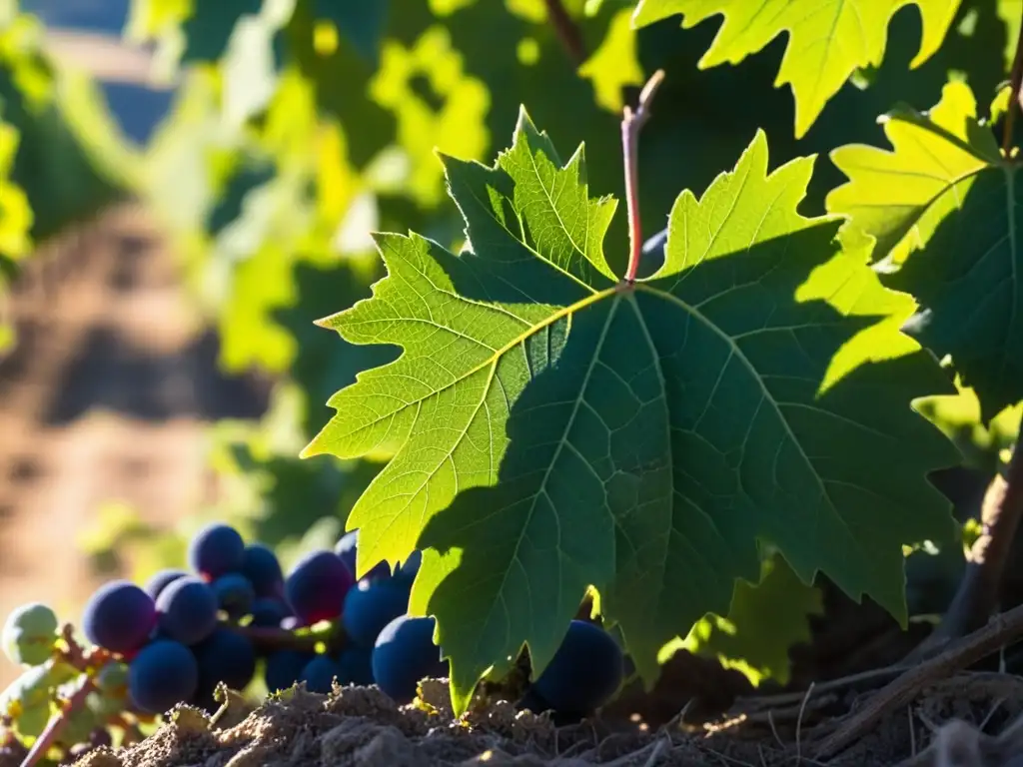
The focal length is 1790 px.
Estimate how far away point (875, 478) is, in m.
0.354
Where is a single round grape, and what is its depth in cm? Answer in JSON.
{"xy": [582, 670], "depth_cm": 37.7}
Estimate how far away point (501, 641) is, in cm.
35.2
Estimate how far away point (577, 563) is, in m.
0.353
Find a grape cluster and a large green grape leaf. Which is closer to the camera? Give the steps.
Grape cluster: pixel (254, 612), depth ≈ 43.2 cm
Large green grape leaf: pixel (630, 409), depth ≈ 36.6 cm
Depths: 36.6 < 43.2
Answer: large green grape leaf
